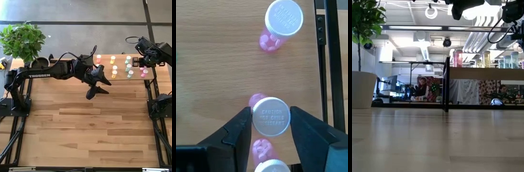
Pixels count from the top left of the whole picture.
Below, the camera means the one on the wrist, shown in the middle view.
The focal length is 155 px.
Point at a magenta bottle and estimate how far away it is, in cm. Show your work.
Location: (270, 117)
Opposite edges: (267, 96), (274, 136)
Apparent span = √((274 - 267)² + (136 - 96)²) = 41 px
Actual span ≈ 2.8 cm
Depth = focal length × actual span / apparent span = 155 × 2.8 / 41 = 10.6 cm
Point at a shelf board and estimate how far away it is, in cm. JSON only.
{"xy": [208, 71], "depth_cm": 16.2}
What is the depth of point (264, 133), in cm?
10.6
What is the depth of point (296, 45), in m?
0.173
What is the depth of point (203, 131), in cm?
16.0
